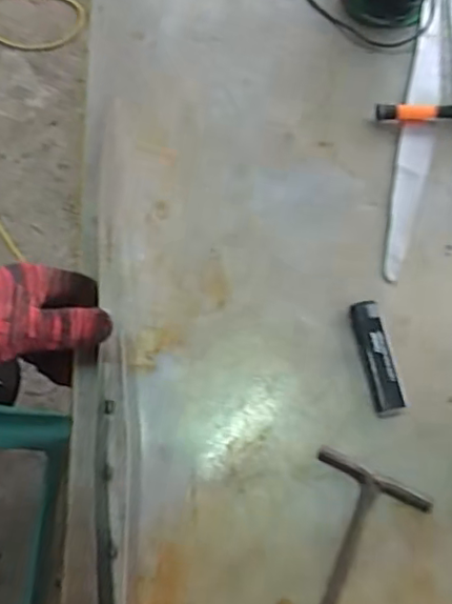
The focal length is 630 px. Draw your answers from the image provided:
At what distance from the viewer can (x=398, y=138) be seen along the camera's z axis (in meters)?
0.504

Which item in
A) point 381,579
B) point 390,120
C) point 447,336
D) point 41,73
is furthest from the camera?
point 41,73

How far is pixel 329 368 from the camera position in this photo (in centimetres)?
44.6

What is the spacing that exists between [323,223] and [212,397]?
15.8 cm

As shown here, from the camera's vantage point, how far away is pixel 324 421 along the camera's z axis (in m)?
0.437

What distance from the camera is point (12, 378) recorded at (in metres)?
1.010

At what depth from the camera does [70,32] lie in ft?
4.797

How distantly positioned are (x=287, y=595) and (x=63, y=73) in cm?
131.4

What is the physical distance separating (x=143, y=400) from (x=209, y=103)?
0.250 m

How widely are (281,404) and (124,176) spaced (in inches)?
8.46

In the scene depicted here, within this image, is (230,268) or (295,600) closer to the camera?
(295,600)

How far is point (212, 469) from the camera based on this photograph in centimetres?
43.3

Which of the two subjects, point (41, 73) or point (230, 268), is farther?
point (41, 73)

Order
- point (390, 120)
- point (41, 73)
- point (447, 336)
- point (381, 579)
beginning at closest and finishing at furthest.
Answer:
point (381, 579)
point (447, 336)
point (390, 120)
point (41, 73)

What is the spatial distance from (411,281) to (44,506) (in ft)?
3.035

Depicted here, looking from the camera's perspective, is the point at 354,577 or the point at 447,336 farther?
the point at 447,336

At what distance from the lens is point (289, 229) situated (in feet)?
1.600

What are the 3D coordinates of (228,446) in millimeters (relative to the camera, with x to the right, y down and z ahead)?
(2, 97, 437)

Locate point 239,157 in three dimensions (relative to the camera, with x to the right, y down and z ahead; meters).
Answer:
(0.011, -0.119, 0.512)

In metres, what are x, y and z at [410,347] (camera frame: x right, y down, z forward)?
(0.133, 0.033, 0.453)

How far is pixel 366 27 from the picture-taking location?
0.542 metres

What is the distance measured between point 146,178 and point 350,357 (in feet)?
0.691

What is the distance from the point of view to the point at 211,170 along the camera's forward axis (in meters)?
0.504
